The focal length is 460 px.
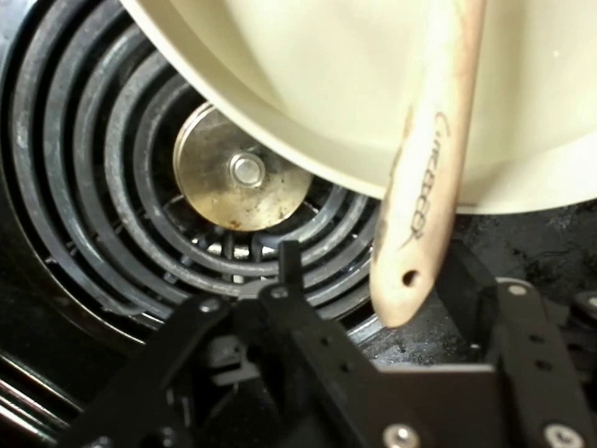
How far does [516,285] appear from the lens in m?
0.130

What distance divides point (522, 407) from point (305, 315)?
0.167 ft

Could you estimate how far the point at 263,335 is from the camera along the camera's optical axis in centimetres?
11.6

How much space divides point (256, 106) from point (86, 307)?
137 mm

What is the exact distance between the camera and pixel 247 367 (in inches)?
4.64

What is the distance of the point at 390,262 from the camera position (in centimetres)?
14.3

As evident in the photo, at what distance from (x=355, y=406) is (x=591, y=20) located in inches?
7.53

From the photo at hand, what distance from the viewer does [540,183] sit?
0.171m

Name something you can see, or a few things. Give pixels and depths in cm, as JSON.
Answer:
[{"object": "coil burner", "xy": [96, 186], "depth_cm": 19.3}, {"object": "stick", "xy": [419, 231], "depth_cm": 14.2}]

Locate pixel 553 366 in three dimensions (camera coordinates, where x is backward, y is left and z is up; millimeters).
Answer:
(-89, -49, -28)

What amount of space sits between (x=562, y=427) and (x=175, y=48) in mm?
125

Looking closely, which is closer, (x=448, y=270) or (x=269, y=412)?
(x=448, y=270)

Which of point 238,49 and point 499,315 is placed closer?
point 499,315

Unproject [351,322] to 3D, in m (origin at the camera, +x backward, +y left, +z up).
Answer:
(-0.248, -0.028, -0.053)

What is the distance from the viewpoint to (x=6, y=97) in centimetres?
18.2

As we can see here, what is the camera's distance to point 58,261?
0.663ft

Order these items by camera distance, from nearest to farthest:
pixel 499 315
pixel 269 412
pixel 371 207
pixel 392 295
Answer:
pixel 499 315 < pixel 392 295 < pixel 371 207 < pixel 269 412

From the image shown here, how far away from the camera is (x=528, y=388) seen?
0.270ft
